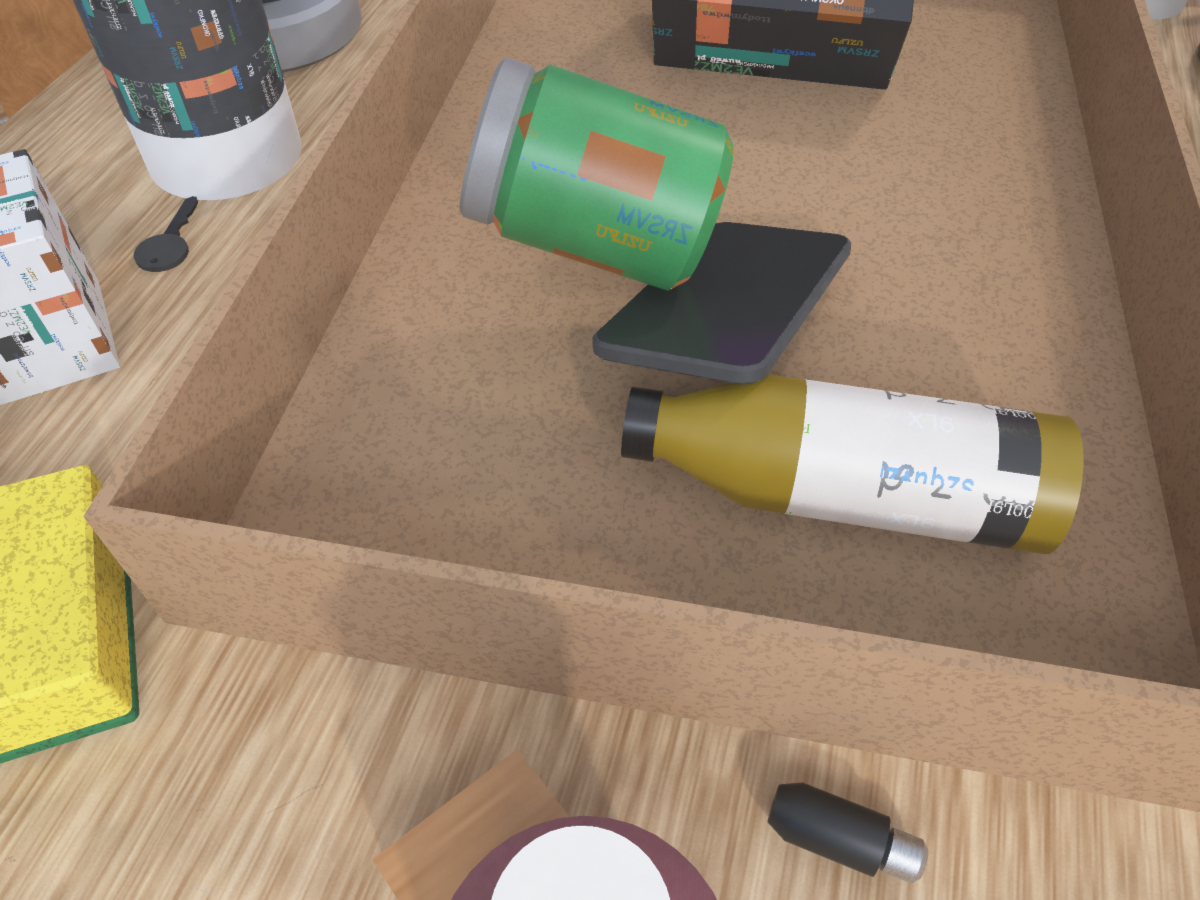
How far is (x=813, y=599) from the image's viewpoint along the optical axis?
37.5 centimetres

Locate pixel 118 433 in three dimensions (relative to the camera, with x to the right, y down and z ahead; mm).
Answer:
(-219, -7, 429)

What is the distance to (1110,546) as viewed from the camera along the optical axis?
391 millimetres

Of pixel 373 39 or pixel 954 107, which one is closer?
pixel 954 107

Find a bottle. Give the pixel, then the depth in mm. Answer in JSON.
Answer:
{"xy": [871, 458], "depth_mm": 357}

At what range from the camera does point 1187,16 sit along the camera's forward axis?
0.662 metres

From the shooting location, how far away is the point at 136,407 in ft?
1.439

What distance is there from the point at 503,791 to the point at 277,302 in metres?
0.234

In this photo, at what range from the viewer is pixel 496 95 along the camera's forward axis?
1.231 ft

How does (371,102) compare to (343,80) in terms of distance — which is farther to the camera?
(343,80)

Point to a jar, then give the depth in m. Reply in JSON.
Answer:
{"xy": [596, 173], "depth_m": 0.378}

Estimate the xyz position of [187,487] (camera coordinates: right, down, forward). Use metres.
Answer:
(-0.158, 0.014, 0.361)

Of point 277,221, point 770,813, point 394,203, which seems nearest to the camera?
point 770,813

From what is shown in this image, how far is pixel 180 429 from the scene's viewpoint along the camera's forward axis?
13.79 inches

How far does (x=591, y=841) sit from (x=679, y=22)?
0.526m

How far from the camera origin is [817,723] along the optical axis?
12.99 inches

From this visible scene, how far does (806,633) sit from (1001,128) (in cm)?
42.1

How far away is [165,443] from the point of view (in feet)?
1.122

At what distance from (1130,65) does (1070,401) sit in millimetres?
214
